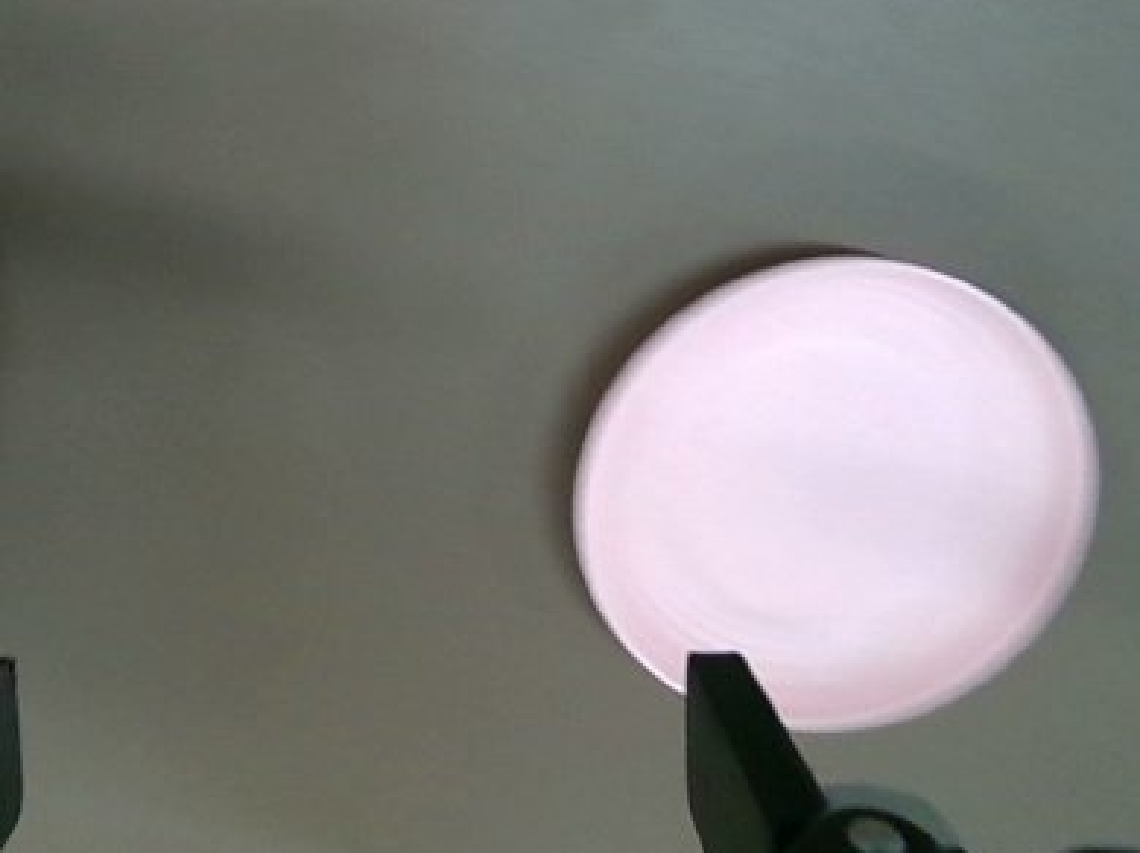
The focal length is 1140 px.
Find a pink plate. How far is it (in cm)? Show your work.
Location: (840, 465)
Endpoints: (597, 412), (1076, 568)
Apparent size = sqrt((1076 - 597)^2 + (568 - 412)^2) = 504 px
Real size: about 20.1 cm
Depth = focal length * real size / apparent size = 1140 * 20.1 / 504 = 45.5 cm
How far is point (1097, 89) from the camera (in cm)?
41.4
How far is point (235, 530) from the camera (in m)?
0.46
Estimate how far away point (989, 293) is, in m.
0.43
